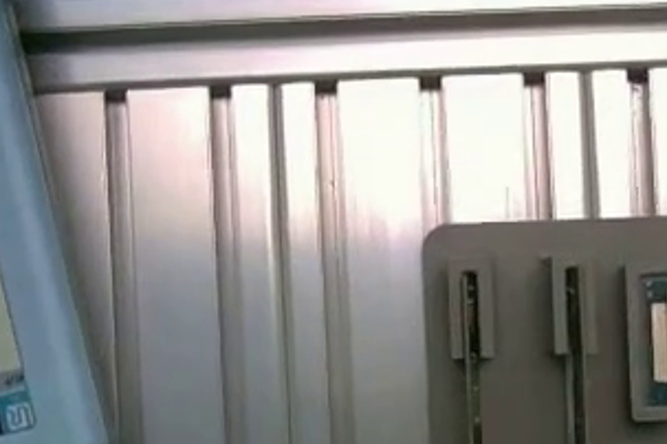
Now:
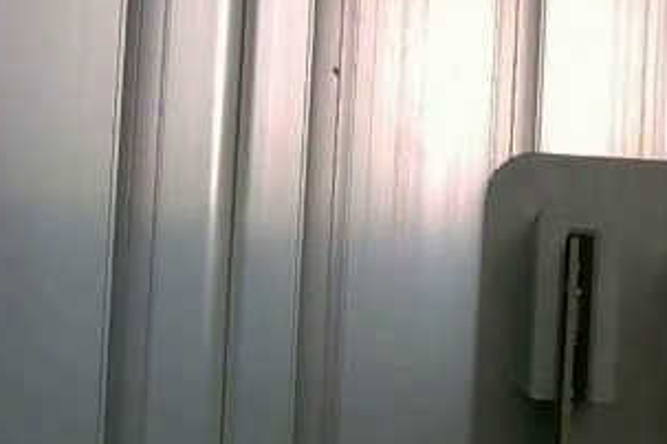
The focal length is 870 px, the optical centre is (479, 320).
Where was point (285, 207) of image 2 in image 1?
[312, 262]
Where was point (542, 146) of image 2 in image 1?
[453, 212]
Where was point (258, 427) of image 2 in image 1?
[308, 388]
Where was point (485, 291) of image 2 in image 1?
[426, 301]
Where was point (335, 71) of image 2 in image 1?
[331, 183]
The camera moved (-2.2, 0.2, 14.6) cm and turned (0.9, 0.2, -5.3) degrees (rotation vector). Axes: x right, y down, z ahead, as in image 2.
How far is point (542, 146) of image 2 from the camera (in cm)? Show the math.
Match in image 1: (453, 212)
Lens distortion: small
Corrected for the turn = (453, 212) rotated by (-0.9, -0.2, 5.3) degrees = (459, 224)
Shift in x = 459 − 542 = -83 px
Pixels from centre = 459 − 479 = -20 px
Depth = (focal length × move right − pixels from centre × move ahead) ÷ shift = (870 × (-2.2) − (-20) × 14.6) ÷ (-83) = (-1914 − (-292)) ÷ (-83) = -1622 ÷ (-83) = 19.5 cm
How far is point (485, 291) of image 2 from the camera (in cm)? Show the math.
Match in image 1: (426, 301)
Lens distortion: small
Corrected for the turn = (426, 301) rotated by (-0.9, -0.2, 5.3) degrees = (424, 310)
Shift in x = 424 − 485 = -61 px
Pixels from centre = 424 − 479 = -55 px
Depth = (focal length × move right − pixels from centre × move ahead) ÷ shift = (870 × (-2.2) − (-55) × 14.6) ÷ (-61) = (-1914 − (-803)) ÷ (-61) = -1111 ÷ (-61) = 18.2 cm
